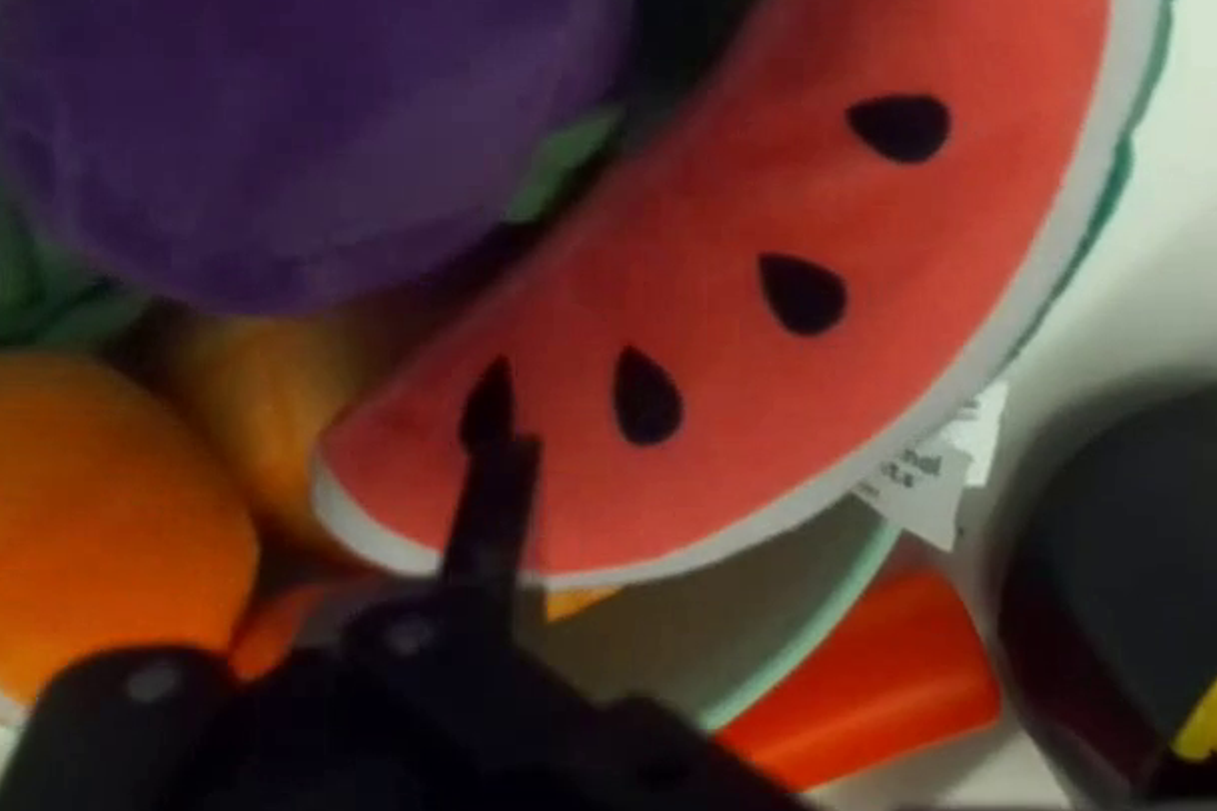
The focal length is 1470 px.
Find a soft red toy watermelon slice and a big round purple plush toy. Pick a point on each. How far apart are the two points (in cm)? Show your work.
Soft red toy watermelon slice: at (844, 196), depth ~ 15.7 cm
Big round purple plush toy: at (294, 16), depth ~ 15.1 cm
Offset across the image ~ 6.0 cm
Depth offset = 15.7 - 15.1 = 0.6 cm
Total distance = sqrt(offset across the image**2 + depth offset**2) = sqrt(6.0**2 + 0.6**2) = 6.0 cm
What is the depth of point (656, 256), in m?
0.17
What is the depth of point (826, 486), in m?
0.17
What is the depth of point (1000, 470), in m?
0.33
